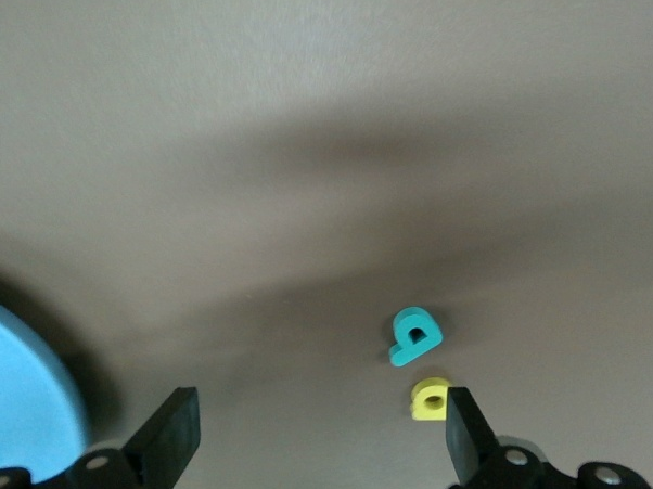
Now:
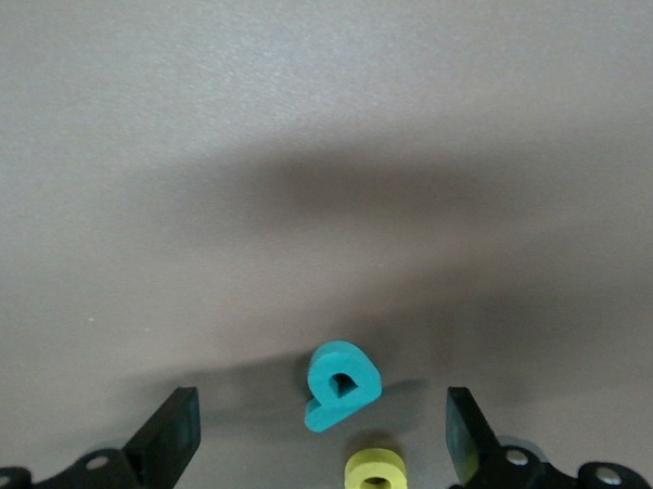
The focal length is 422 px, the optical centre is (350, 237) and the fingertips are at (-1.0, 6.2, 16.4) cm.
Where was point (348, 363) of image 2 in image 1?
[421, 322]
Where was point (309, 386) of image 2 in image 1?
[395, 336]
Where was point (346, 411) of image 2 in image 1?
[419, 352]
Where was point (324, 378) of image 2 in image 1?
[405, 332]
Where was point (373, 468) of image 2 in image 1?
[433, 390]
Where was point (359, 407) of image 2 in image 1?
[428, 349]
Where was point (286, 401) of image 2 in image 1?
[375, 346]
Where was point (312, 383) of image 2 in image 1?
[397, 334]
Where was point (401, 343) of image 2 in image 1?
[454, 301]
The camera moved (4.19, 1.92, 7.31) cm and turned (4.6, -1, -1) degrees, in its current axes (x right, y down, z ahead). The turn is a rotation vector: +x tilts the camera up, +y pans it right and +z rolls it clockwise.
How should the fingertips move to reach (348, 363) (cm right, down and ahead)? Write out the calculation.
Match in image 1: (421, 322)
Lens distortion: small
Without the rotation = (421, 322) rotated by (-4.6, 1, 1) degrees = (428, 360)
Shift in x = 428 - 348 = 80 px
Pixels from centre = 428 - 350 = 78 px
Depth = (focal length * move right - pixels from centre * move ahead) / shift = (422 * 4.19 - 78 * 7.31) / 80 = (1768.18 - 570.18) / 80 = 1198 / 80 = 15.0 cm
Right of the camera = (x - centre x) * depth / focal length = (348 - 350) * 15.0 / 422 = -0.1 cm
Down from the camera = (y - centre y) * depth / focal length = (363 - 237) * 15.0 / 422 = 4.5 cm
Offset = (right, down, depth) - fingertips = (-0.1, 4.5, 15.0) - (-1.0, 6.2, 16.4) = (0.9, -1.7, -1.4) cm
If I closed now, would that point be between the fingertips? no
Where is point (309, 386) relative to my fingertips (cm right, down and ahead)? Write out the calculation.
Match in image 1: (395, 336)
Lens distortion: small
Without the rotation = (395, 336) rotated by (-4.6, 1, 1) degrees = (401, 374)
Shift in x = 401 - 309 = 92 px
Pixels from centre = 401 - 350 = 51 px
Depth = (focal length * move right - pixels from centre * move ahead) / shift = (422 * 4.19 - 51 * 7.31) / 92 = (1768.18 - 372.81) / 92 = 1395.37 / 92 = 15.2 cm
Right of the camera = (x - centre x) * depth / focal length = (309 - 350) * 15.2 / 422 = -1.5 cm
Down from the camera = (y - centre y) * depth / focal length = (386 - 237) * 15.2 / 422 = 5.4 cm
Offset = (right, down, depth) - fingertips = (-1.5, 5.4, 15.2) - (-1.0, 6.2, 16.4) = (-0.5, -0.8, -1.2) cm
If I closed now, would that point be between the fingertips? yes
